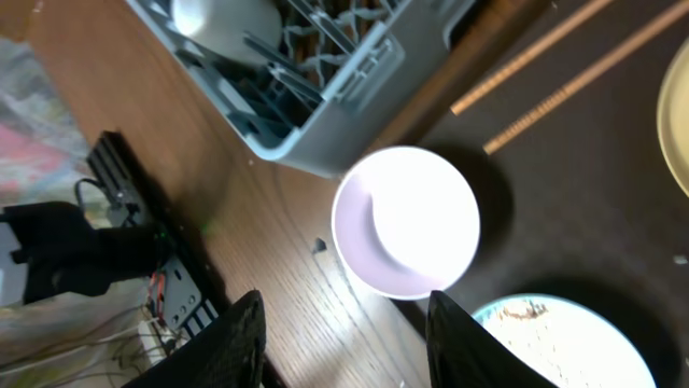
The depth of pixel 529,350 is 11 inches.
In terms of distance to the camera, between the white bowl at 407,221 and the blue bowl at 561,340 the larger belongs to the white bowl.
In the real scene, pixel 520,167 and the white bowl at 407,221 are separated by 4 inches, point to point.
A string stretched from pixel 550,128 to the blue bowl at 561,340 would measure 6 inches.
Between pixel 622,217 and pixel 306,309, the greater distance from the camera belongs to pixel 306,309.
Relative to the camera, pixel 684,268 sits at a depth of 9 inches.
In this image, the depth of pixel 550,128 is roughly 11 inches.
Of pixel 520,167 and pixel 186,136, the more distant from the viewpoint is pixel 186,136.
